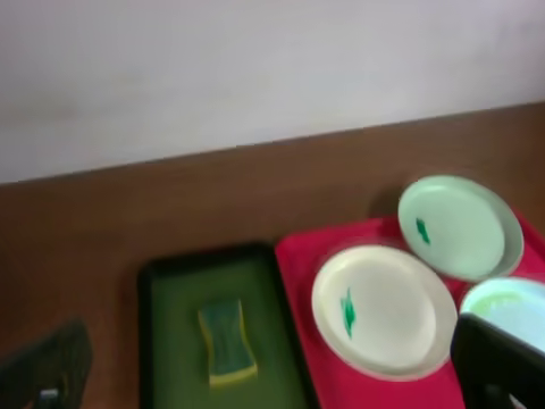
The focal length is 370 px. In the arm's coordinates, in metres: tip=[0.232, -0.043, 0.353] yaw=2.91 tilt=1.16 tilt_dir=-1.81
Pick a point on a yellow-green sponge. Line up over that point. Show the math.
Yellow-green sponge: at (233, 365)
Spot straight below the gripper: below the picture
Gap right in the picture ≈ -0.041 m
Gap up in the picture ≈ 0.098 m
Picture right, in the arm's axes = (cos(yaw), sin(yaw)) = (cos(2.91), sin(2.91)) = (-0.973, 0.230)
Picture up, in the arm's axes = (-sin(yaw), cos(yaw)) = (-0.230, -0.973)
Move = gap right × picture right + gap up × picture up = -0.041 × (-0.973, 0.230) + 0.098 × (-0.230, -0.973) = (0.017, -0.105) m
Goal = tip + move = (0.232, -0.043) + (0.017, -0.105) = (0.249, -0.148) m
Distance to move = √(0.017² + (-0.105)²) = 0.106 m
Lined up already (within 0.02 m)? 0.106 ≥ 0.02, so no
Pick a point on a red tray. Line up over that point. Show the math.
Red tray: at (349, 391)
Spot straight below the gripper: below the picture
Gap right in the picture ≈ 0.093 m
Gap up in the picture ≈ 0.076 m
Picture right, in the arm's axes = (cos(yaw), sin(yaw)) = (cos(2.91), sin(2.91)) = (-0.973, 0.230)
Picture up, in the arm's axes = (-sin(yaw), cos(yaw)) = (-0.230, -0.973)
Move = gap right × picture right + gap up × picture up = 0.093 × (-0.973, 0.230) + 0.076 × (-0.230, -0.973) = (-0.108, -0.053) m
Goal = tip + move = (0.232, -0.043) + (-0.108, -0.053) = (0.124, -0.096) m
Distance to move = √((-0.108)² + (-0.053)²) = 0.120 m
Lined up already (within 0.02 m)? 0.120 ≥ 0.02, so no
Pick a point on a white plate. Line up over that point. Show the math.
White plate: at (392, 334)
Spot straight below the gripper: below the picture
Gap right in the picture ≈ 0.157 m
Gap up in the picture ≈ 0.145 m
Picture right, in the arm's axes = (cos(yaw), sin(yaw)) = (cos(2.91), sin(2.91)) = (-0.973, 0.230)
Picture up, in the arm's axes = (-sin(yaw), cos(yaw)) = (-0.230, -0.973)
Move = gap right × picture right + gap up × picture up = 0.157 × (-0.973, 0.230) + 0.145 × (-0.230, -0.973) = (-0.186, -0.105) m
Goal = tip + move = (0.232, -0.043) + (-0.186, -0.105) = (0.046, -0.148) m
Distance to move = √((-0.186)² + (-0.105)²) = 0.214 m
Lined up already (within 0.02 m)? 0.214 ≥ 0.02, so no
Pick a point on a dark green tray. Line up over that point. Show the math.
Dark green tray: at (190, 280)
Spot straight below the gripper: below the picture
Gap right in the picture ≈ -0.113 m
Gap up in the picture ≈ 0.222 m
Picture right, in the arm's axes = (cos(yaw), sin(yaw)) = (cos(2.91), sin(2.91)) = (-0.973, 0.230)
Picture up, in the arm's axes = (-sin(yaw), cos(yaw)) = (-0.230, -0.973)
Move = gap right × picture right + gap up × picture up = -0.113 × (-0.973, 0.230) + 0.222 × (-0.230, -0.973) = (0.059, -0.242) m
Goal = tip + move = (0.232, -0.043) + (0.059, -0.242) = (0.291, -0.285) m
Distance to move = √(0.059² + (-0.242)²) = 0.249 m
Lined up already (within 0.02 m)? 0.249 ≥ 0.02, so no
